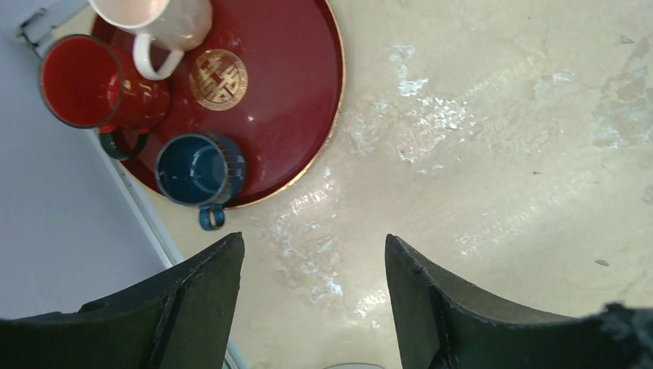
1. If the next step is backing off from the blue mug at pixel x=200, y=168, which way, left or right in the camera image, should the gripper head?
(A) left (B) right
(B) right
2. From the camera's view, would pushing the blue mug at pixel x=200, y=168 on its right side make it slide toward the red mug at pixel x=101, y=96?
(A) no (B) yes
(B) yes
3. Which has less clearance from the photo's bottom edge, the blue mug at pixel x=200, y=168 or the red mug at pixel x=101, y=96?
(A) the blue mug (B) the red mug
(A) the blue mug
